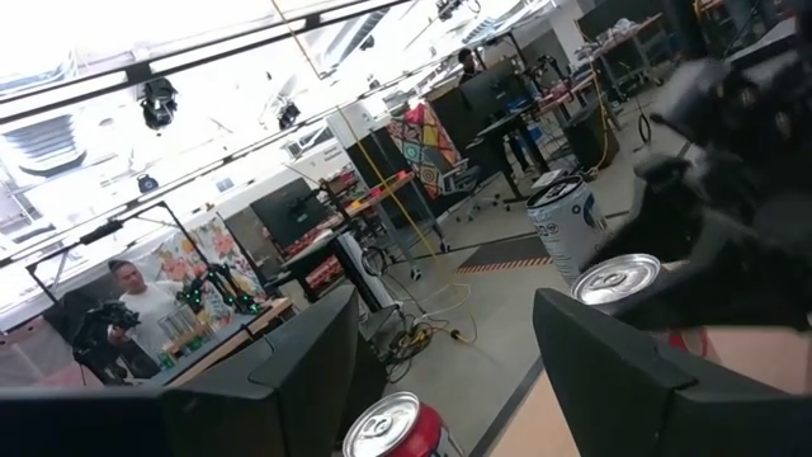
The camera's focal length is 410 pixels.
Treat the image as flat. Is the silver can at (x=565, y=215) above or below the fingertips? Above.
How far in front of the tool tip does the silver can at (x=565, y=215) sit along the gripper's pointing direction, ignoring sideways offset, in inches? 9.2 in.
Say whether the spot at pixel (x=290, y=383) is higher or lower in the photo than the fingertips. Lower.
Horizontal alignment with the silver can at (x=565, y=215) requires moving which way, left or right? Right.
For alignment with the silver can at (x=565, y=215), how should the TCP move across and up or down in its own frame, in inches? 4.7 in right and 1.9 in down.
